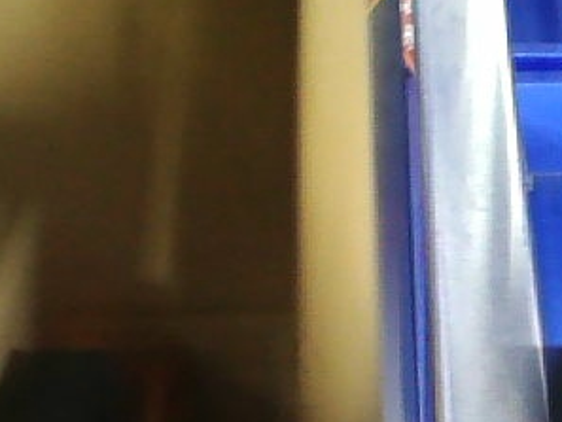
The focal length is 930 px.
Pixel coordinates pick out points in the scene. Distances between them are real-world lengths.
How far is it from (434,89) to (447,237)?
0.196ft

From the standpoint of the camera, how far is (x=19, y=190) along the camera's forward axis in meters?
0.285

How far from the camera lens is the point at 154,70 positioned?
31.1cm

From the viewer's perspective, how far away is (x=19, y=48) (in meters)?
0.314

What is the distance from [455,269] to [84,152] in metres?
0.126

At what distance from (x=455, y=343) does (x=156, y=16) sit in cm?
14.7

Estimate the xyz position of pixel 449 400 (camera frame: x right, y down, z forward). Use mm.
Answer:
(52, 58, 289)

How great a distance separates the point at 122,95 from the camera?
307mm

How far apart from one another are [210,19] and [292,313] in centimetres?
11.1

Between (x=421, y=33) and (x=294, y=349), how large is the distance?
0.151m

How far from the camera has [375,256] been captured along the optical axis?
106 millimetres

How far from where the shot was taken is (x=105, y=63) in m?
0.312

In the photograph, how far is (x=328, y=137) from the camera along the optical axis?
0.360ft

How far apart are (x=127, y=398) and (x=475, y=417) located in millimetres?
196

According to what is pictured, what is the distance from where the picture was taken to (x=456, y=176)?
0.324 metres

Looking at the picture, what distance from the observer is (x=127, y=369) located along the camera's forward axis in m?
0.221

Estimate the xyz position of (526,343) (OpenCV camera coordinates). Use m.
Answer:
(0.077, 0.042, 0.294)

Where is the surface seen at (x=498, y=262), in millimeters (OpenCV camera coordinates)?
(72, 17, 307)
